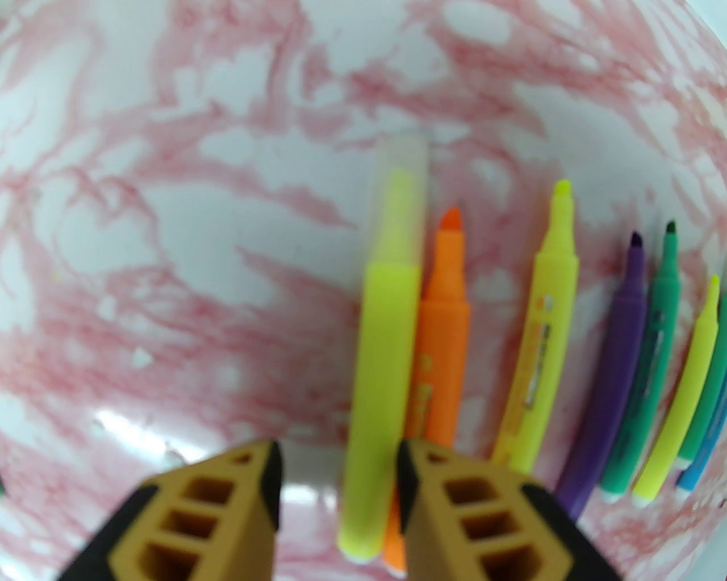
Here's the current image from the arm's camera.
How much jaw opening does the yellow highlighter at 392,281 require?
The yellow highlighter at 392,281: about 14 millimeters.

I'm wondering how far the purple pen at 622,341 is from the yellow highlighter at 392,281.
90 millimeters

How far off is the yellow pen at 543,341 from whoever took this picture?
The camera is 99 millimeters from the yellow pen at 543,341.

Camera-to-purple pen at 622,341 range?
That's 104 millimeters.

